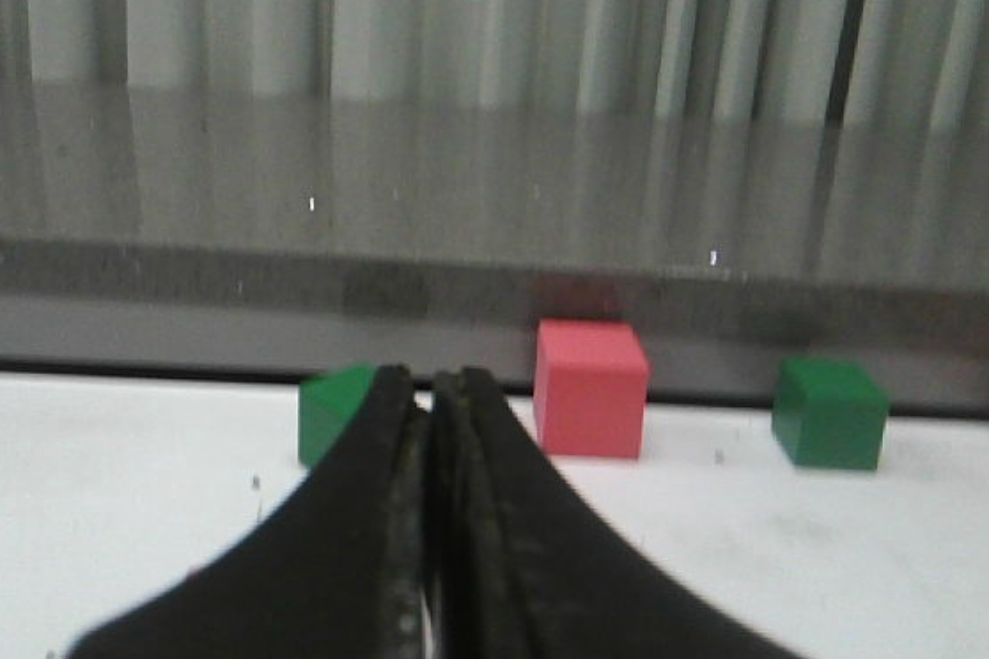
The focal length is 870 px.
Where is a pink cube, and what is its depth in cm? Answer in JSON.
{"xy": [592, 369], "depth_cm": 50.6}
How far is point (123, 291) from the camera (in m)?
0.579
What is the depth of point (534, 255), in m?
0.583
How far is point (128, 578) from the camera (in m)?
0.404
